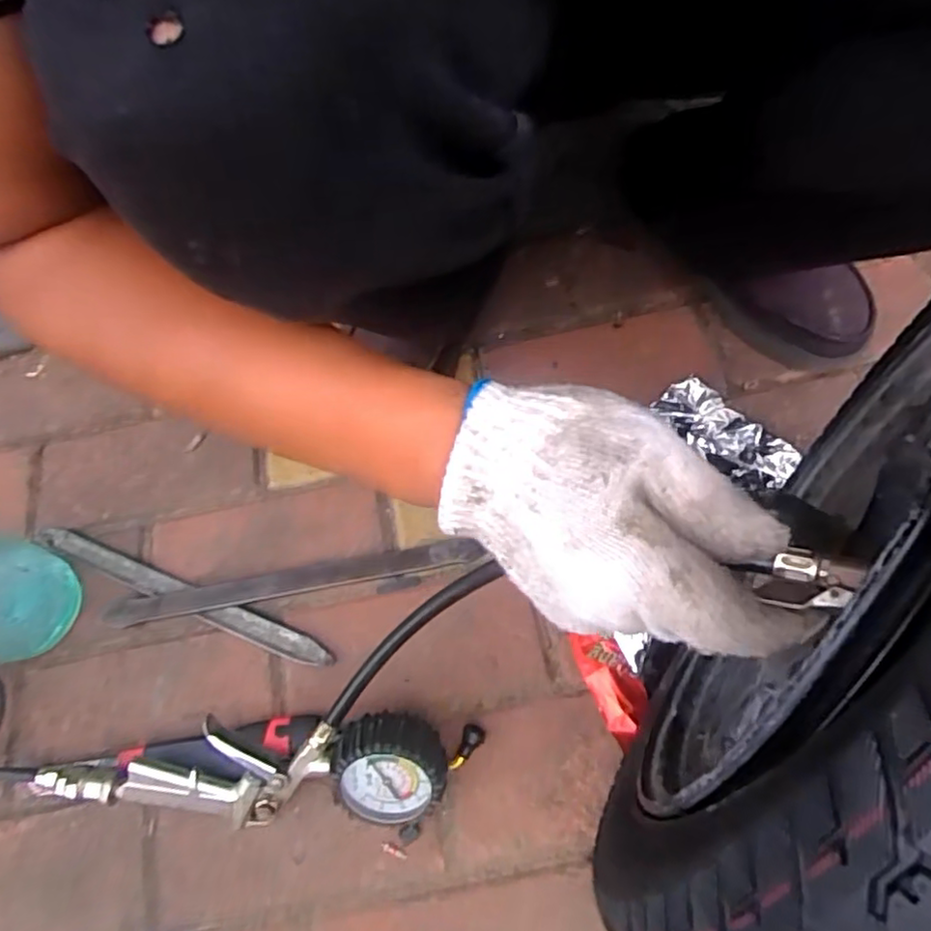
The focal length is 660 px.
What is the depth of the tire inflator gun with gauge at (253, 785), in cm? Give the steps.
Opposite edges: (2, 767), (438, 803)
Actual size ≈ 28.7 cm
Apparent size = √((438 - 2)² + (803 - 767)²) = 437 px
Depth = focal length × actual size / apparent size = 660 × 28.7 / 437 = 43.3 cm
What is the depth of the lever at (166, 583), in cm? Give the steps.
Opposite edges: (37, 532), (331, 663)
Actual size ≈ 24.9 cm
Apparent size = √((331 - 37)² + (663 - 532)²) = 322 px
Depth = focal length × actual size / apparent size = 660 × 24.9 / 322 = 51.0 cm
